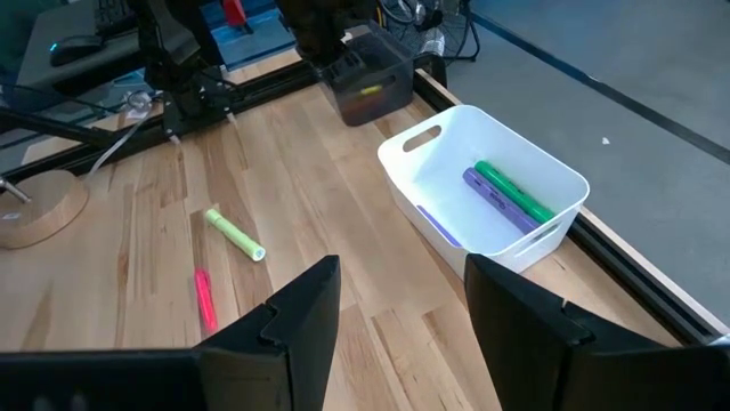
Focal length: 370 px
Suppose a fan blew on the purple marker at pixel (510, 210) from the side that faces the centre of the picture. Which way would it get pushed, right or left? right
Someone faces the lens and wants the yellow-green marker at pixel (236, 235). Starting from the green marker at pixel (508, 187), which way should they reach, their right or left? right
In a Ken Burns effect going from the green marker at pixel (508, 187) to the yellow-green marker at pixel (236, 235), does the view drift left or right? left
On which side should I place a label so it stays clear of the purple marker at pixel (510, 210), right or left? left
